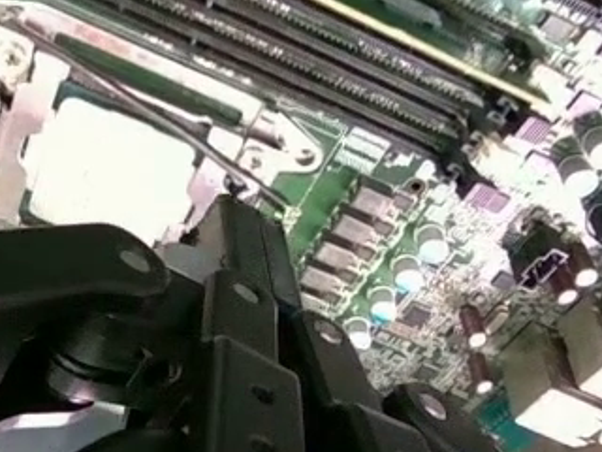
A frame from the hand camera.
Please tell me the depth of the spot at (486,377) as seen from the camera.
Estimated at 24.9 cm.

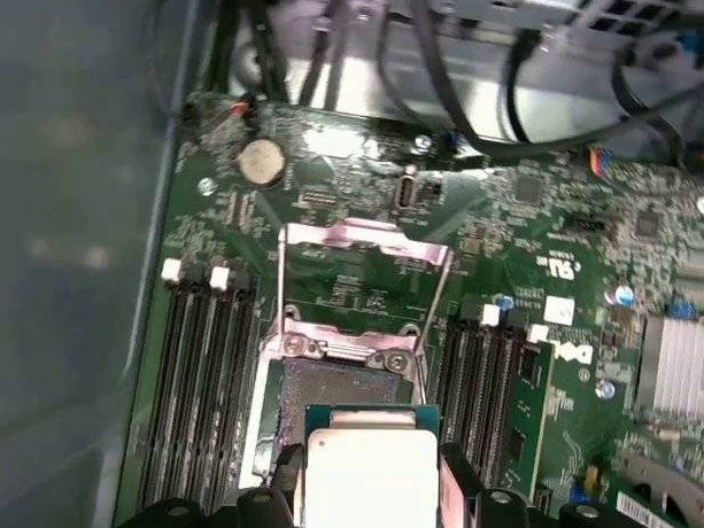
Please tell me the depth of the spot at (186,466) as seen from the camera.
Estimated at 20.1 cm.

